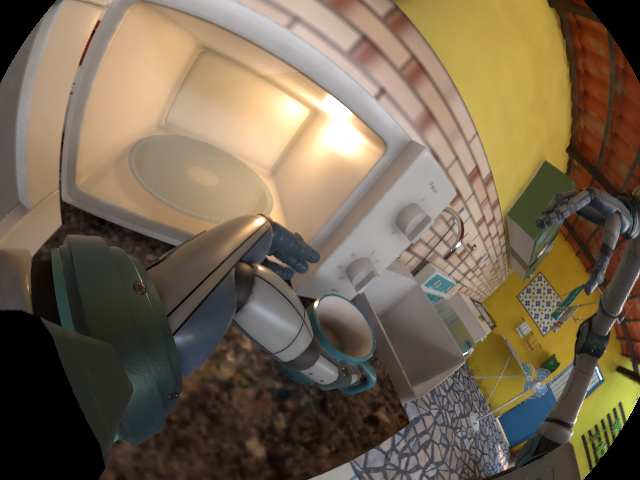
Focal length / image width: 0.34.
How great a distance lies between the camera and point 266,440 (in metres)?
0.13

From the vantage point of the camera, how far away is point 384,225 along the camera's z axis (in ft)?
0.83

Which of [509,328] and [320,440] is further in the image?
[509,328]

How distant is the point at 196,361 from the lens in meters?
0.05

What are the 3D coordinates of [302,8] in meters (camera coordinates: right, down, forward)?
(-0.040, -0.530, 0.284)

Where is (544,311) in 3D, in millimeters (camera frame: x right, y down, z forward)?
(3706, 1180, 1995)

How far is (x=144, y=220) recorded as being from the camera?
7.17 inches

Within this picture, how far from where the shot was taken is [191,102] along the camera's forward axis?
0.33 metres

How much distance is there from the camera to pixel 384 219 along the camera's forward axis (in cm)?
24.6

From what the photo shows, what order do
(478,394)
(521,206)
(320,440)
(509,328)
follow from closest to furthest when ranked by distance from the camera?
(320,440) → (521,206) → (478,394) → (509,328)

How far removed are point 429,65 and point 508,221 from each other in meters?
1.43

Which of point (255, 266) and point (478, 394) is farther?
point (478, 394)

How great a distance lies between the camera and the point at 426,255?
1.11m

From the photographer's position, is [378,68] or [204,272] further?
[378,68]

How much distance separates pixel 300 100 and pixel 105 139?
377mm

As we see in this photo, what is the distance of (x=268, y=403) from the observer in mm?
165

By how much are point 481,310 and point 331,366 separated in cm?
317.1

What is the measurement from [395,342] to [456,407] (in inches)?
84.26

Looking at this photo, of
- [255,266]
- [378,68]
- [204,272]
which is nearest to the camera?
[204,272]

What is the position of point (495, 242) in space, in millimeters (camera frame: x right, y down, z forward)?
(1505, 21, 1413)

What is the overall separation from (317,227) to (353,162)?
9.7cm

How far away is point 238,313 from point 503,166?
4.461 feet

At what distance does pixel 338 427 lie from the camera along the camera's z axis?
0.589 feet
